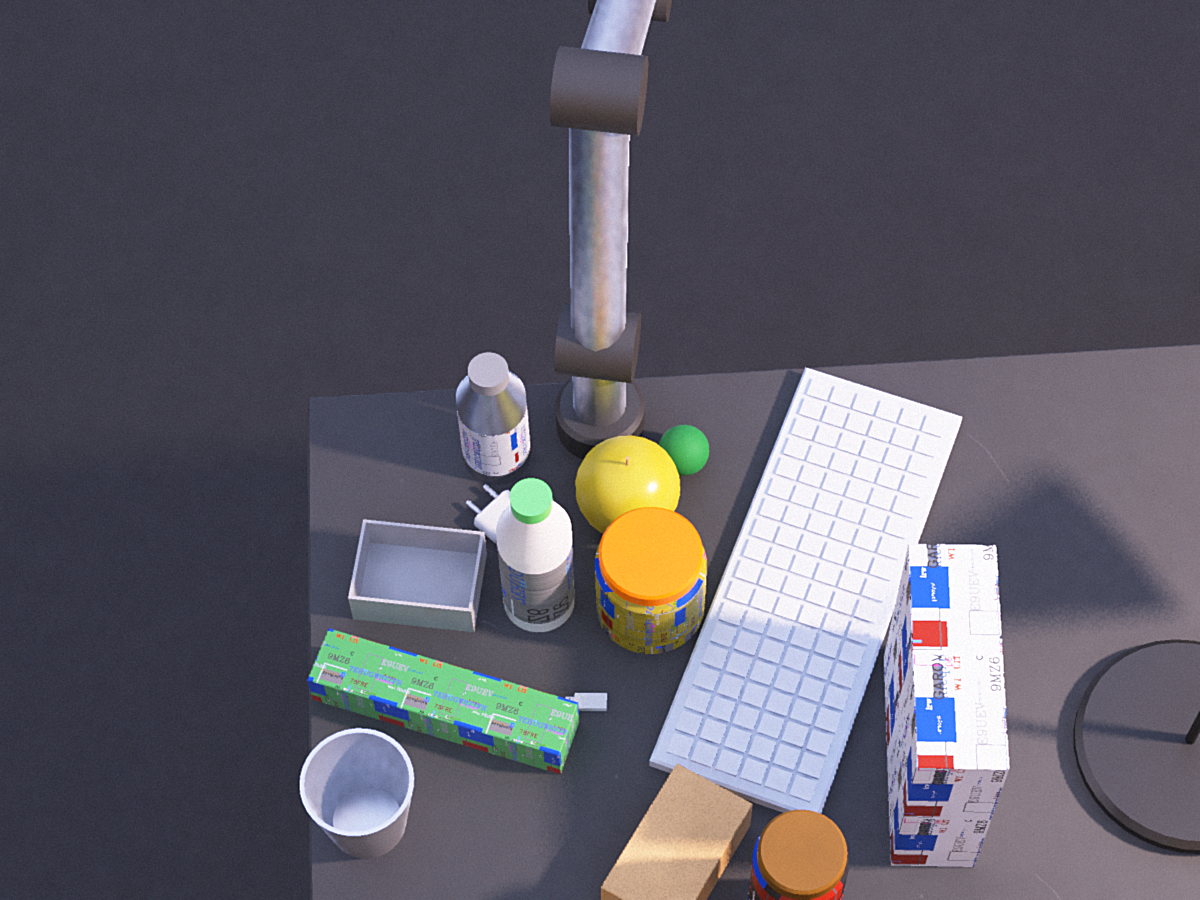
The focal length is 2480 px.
Judging from the image, how far is the plug @ <590, 701> from the keyboard @ <807, 594>? A rough figure will do. Approx. 0.2 m
Find the depth of the bottle @ <535, 558>. A rough figure will do. Approx. 1.8 m
quick q: the plug @ <590, 701> under 0.79 m from the cam? Yes or no? No
Depth to the keyboard @ <807, 594>, please. A rough figure will do. Approx. 1.9 m
